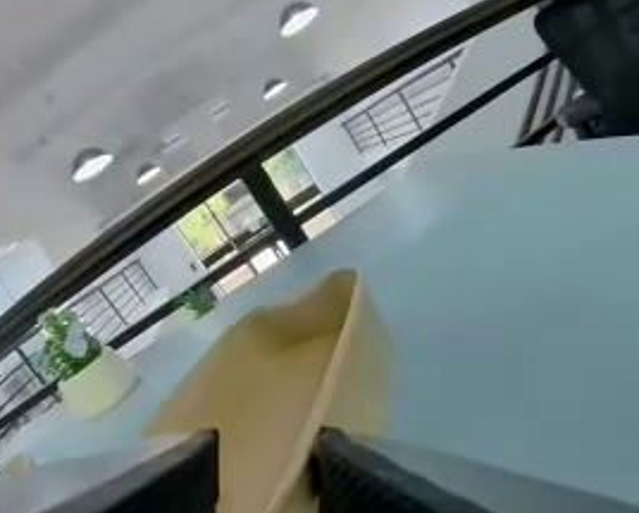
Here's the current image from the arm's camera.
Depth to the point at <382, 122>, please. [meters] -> 5.661 m or so.
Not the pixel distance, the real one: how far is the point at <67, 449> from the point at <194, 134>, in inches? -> I get 249.4 in.
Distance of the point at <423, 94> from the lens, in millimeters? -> Depth: 4925 mm.
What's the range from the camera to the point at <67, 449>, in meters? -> About 0.417 m from the camera.
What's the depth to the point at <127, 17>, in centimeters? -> The point at <127, 17> sits about 336.4 cm away.
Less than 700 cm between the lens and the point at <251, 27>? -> yes
